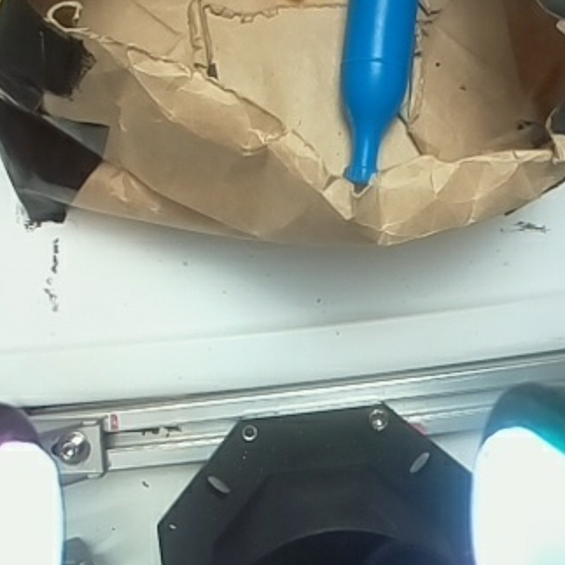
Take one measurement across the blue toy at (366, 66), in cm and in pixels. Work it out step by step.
Actual span ≈ 3.4 cm
Opposite edges: (341, 64), (412, 71)
Span in pixels = √((412 - 341)² + (71 - 64)²) = 71 px
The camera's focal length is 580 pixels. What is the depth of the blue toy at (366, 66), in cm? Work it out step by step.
Distance from the camera = focal length × actual span / span in pixels = 580 × 3.4 / 71 = 27.8 cm
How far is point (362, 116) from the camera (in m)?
0.278
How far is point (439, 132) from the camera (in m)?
0.287
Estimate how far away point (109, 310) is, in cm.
29.0
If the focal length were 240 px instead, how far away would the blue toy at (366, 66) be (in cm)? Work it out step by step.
Distance from the camera = focal length × actual span / span in pixels = 240 × 3.4 / 71 = 11.5 cm
